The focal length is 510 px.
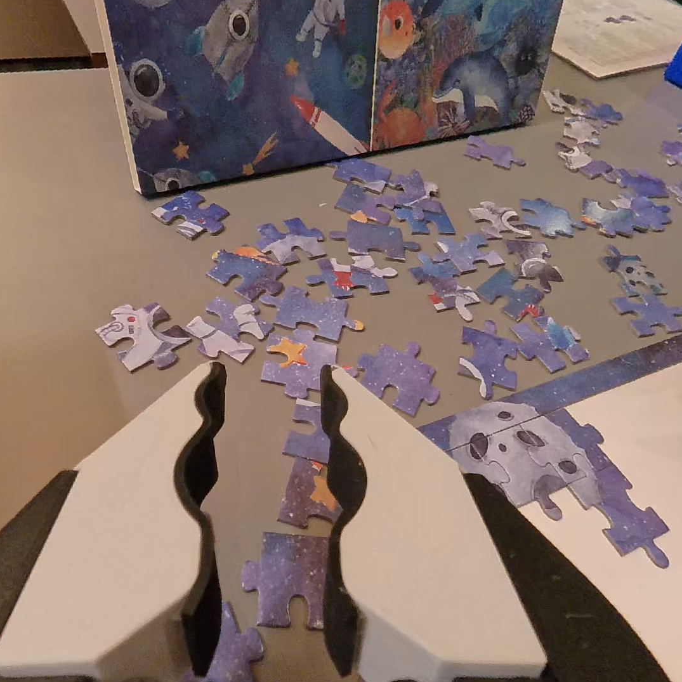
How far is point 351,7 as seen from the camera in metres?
0.304

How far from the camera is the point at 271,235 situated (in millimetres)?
278

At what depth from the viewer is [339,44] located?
307mm

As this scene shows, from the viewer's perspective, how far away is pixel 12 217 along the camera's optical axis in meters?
0.244

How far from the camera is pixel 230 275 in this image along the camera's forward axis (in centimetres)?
25.1

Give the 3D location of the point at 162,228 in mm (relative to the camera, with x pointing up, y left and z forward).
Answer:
(56, 93, 264)

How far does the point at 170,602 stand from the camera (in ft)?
0.207

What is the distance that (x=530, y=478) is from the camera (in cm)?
21.3

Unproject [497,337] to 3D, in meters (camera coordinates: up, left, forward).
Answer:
(-0.001, -0.074, 0.265)

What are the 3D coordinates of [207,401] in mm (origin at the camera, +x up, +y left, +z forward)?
(-14, 32, 116)

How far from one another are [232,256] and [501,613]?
0.725 feet

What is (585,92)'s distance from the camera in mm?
489

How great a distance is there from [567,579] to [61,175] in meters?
0.297

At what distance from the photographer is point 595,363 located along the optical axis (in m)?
0.270

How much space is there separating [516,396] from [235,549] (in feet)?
0.477
